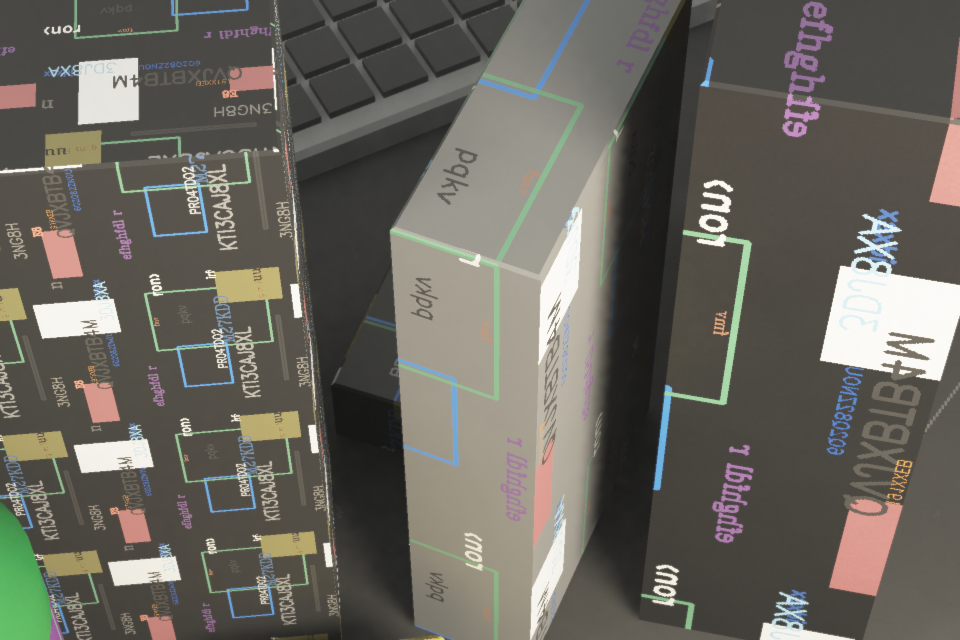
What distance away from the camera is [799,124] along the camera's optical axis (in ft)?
1.36

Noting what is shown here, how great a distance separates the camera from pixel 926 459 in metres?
0.62

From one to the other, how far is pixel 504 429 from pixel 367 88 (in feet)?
0.73

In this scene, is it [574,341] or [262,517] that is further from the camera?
[262,517]

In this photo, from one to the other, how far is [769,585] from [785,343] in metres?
0.11

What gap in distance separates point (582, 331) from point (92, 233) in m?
0.12

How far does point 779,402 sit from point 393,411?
5.75 inches

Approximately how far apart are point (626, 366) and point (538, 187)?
4.98 inches

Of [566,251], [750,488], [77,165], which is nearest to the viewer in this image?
[77,165]

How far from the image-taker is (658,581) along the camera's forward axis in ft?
1.87

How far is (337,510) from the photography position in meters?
0.61

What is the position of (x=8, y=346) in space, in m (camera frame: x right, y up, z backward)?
(-0.101, -0.006, -0.458)

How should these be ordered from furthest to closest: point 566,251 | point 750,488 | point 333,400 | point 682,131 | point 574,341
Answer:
point 682,131
point 333,400
point 750,488
point 574,341
point 566,251

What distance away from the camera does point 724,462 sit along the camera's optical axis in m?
0.52

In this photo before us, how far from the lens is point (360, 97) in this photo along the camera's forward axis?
681 millimetres

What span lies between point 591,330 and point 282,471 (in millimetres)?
81

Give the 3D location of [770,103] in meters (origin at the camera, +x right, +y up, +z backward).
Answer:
(0.056, 0.042, -0.412)

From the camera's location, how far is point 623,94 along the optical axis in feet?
1.53

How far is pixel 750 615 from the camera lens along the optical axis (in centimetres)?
57.3

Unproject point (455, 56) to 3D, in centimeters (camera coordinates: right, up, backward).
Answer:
(-0.8, 8.5, -69.1)

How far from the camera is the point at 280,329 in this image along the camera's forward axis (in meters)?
0.46

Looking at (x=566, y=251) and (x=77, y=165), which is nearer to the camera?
(x=77, y=165)

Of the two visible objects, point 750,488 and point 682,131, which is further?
point 682,131
